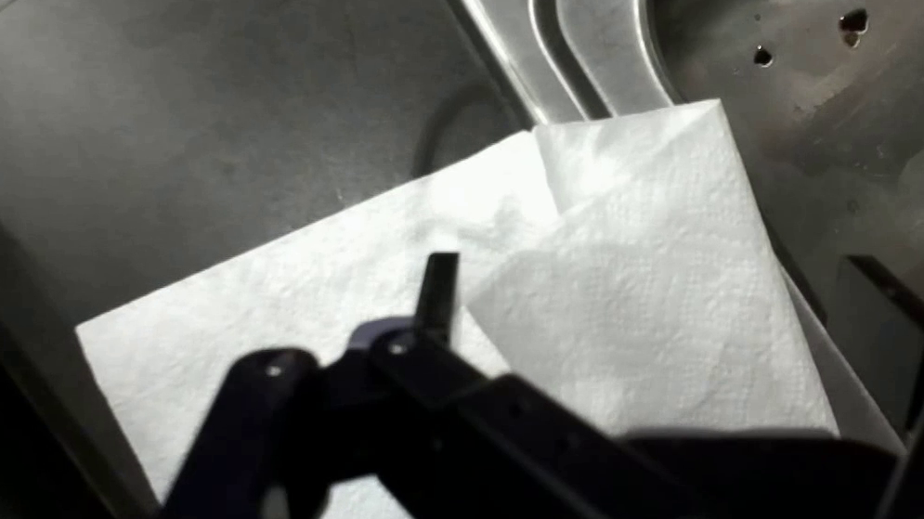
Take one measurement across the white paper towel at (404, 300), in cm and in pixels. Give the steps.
Real size: about 21.8 cm
Opposite edges: (79, 332), (776, 265)
Size in pixels = sqrt((776 - 79)^2 + (332 - 265)^2) = 700 px
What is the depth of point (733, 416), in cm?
19.6
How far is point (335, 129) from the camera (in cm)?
21.6
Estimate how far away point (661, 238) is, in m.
0.191
